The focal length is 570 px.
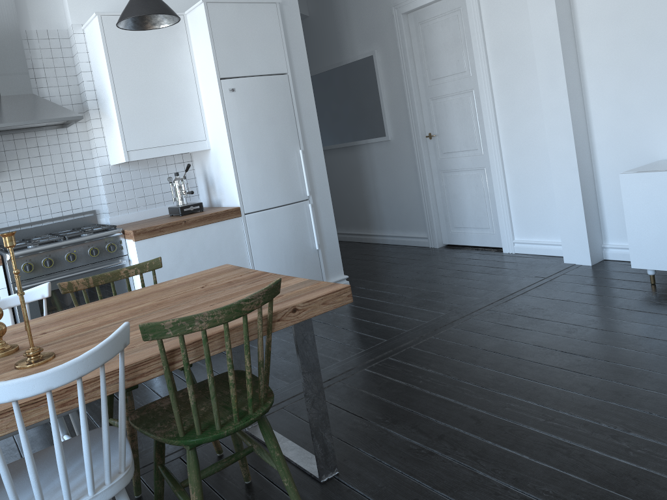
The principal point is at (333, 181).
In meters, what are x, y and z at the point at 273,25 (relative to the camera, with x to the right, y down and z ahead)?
(-0.46, -1.19, 4.38)

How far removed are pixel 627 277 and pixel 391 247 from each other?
2.71m

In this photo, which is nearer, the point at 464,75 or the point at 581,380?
the point at 581,380

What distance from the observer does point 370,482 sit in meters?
2.06

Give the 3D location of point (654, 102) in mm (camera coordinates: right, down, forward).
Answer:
(2189, -540, 3913)

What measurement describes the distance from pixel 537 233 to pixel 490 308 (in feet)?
4.57

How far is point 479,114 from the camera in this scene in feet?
17.0

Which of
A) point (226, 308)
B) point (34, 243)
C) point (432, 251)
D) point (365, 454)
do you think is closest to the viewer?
point (226, 308)

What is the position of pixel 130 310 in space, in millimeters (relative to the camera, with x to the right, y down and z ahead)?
(-794, 503, 2243)

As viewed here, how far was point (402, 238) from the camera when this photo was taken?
244 inches

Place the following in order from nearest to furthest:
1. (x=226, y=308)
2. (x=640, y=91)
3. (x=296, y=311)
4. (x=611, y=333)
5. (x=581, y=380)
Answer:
(x=226, y=308) < (x=296, y=311) < (x=581, y=380) < (x=611, y=333) < (x=640, y=91)

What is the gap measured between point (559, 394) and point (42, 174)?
3.66 meters

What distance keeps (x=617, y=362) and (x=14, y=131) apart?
402 centimetres

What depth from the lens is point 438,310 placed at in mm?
3854

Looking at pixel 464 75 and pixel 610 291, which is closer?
pixel 610 291

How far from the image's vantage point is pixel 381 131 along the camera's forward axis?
20.2 feet

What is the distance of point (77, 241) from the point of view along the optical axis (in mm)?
3660

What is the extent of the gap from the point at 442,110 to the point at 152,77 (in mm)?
2723

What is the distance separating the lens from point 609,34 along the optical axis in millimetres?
4074

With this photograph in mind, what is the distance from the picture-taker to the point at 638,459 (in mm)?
1939

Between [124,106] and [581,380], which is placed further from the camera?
[124,106]

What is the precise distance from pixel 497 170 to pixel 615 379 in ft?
8.83

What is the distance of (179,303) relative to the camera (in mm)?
2219
